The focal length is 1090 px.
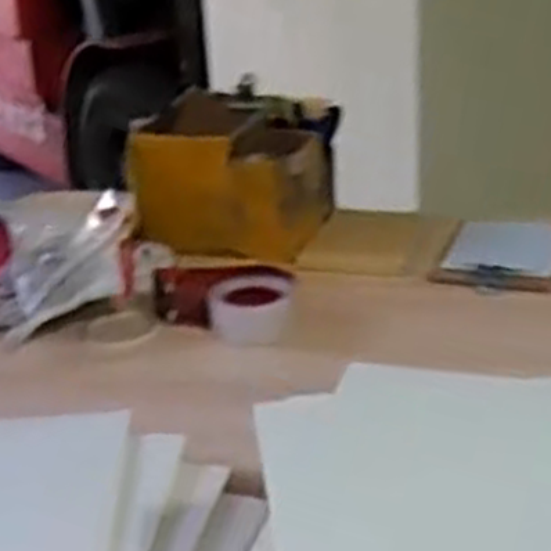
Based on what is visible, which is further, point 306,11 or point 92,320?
point 306,11

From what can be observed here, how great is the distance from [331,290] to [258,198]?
0.637 ft

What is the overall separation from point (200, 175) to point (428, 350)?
37.3 centimetres

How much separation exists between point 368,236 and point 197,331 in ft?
1.07

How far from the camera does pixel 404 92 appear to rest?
220.3 cm

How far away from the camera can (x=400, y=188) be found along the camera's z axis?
2263mm

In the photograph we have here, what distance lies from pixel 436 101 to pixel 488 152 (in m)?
0.15

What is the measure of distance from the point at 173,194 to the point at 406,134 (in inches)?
39.59

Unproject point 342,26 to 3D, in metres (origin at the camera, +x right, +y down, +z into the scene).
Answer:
(0.140, -0.519, 2.309)

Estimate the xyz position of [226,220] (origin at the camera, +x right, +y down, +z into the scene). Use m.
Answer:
(-0.059, -0.066, 1.318)

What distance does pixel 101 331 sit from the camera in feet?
3.91

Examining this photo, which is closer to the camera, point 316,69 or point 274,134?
point 274,134

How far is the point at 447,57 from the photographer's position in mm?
2091

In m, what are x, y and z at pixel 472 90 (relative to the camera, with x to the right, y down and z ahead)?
(0.369, -0.345, 2.068)

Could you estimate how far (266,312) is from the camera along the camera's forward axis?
115.9cm

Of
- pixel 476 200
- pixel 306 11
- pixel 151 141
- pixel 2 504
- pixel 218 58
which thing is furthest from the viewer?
pixel 218 58

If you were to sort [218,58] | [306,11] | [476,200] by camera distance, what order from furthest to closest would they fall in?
[218,58] → [306,11] → [476,200]

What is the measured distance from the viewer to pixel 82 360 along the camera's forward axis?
114.5 cm

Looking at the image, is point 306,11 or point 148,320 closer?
point 148,320

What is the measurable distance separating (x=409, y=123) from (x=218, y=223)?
984 mm

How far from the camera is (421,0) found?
2.09 meters

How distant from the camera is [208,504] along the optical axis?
832mm

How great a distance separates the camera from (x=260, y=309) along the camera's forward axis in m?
1.16
